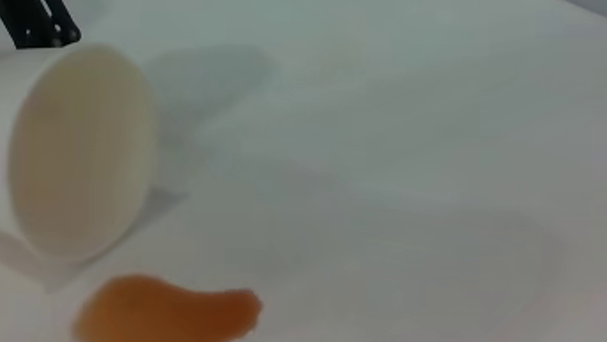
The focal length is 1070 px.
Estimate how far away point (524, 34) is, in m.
0.562
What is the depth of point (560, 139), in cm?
45.7
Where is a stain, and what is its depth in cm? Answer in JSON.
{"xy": [140, 321], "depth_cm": 34.1}
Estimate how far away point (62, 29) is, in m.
0.398
